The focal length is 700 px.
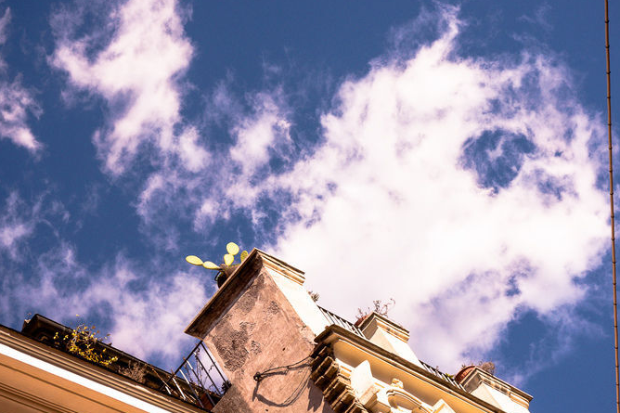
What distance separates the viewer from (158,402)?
7.33 meters

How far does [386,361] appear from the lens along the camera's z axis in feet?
47.2

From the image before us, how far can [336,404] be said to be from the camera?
12.6 meters

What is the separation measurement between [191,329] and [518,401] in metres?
8.95

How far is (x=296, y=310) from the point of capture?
14.7 m

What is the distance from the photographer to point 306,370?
540 inches

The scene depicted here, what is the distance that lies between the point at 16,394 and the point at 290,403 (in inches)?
305

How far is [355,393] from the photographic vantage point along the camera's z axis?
13.0 metres

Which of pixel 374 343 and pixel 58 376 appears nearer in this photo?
pixel 58 376

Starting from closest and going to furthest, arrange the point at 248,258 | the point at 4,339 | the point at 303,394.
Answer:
the point at 4,339 → the point at 303,394 → the point at 248,258

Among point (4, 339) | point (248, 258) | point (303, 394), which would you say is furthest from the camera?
point (248, 258)

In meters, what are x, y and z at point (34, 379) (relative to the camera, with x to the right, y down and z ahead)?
(-2.56, 1.61, 6.73)

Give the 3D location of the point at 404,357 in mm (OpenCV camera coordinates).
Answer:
(2192, 3507, 16307)

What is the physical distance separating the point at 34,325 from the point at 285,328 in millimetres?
5860

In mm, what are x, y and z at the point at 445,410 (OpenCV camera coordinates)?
(2854, 4274, 14734)

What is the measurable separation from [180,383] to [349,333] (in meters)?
5.05

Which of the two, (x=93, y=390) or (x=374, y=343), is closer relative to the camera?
(x=93, y=390)

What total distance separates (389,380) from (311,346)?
1792 millimetres

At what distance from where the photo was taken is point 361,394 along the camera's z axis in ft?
43.3

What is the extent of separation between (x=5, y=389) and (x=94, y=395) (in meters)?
0.79

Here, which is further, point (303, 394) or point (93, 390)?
point (303, 394)

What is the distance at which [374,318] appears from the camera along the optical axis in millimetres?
17621

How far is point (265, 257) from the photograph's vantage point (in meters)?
16.2
